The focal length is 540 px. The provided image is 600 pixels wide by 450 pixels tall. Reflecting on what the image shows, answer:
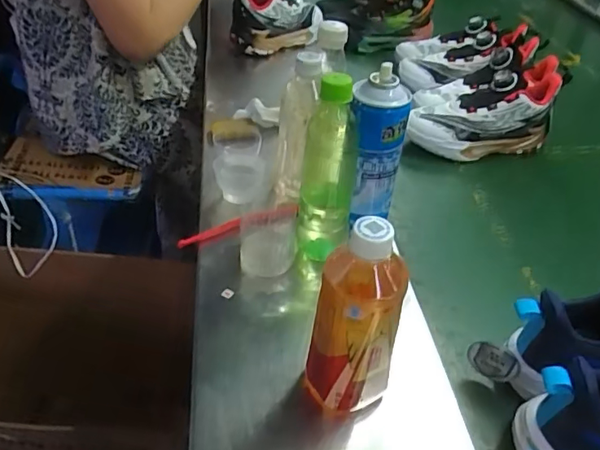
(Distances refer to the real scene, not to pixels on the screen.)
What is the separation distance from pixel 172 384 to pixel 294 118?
28.18 inches

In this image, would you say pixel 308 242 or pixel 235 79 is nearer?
pixel 308 242

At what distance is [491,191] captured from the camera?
0.792 meters

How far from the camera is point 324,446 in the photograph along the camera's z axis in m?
0.446

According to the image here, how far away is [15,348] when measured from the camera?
1.106 meters

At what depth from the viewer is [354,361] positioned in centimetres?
42.2

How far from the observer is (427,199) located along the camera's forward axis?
2.519ft

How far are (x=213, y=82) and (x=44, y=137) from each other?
14.30 inches

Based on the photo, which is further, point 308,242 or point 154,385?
point 154,385

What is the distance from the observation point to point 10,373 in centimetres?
113.5

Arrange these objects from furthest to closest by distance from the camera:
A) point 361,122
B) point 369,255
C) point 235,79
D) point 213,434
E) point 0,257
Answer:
point 235,79, point 0,257, point 361,122, point 213,434, point 369,255

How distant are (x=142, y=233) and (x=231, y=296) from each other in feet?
3.350

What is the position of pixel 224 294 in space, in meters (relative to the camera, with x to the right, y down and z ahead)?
(-0.081, 0.074, 0.575)

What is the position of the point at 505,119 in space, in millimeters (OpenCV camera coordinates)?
(320, -165, 833)

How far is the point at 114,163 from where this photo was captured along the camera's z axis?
3.442 ft

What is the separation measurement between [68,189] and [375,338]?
76.7 cm

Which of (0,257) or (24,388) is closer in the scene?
(0,257)

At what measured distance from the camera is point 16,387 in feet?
3.784

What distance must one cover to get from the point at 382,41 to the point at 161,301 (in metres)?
0.719

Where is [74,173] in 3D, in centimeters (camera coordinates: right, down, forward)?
(-42.8, -9.7, 102.9)

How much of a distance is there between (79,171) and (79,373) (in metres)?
0.427

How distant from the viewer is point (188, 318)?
40.48 inches

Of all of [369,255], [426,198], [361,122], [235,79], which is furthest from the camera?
[235,79]
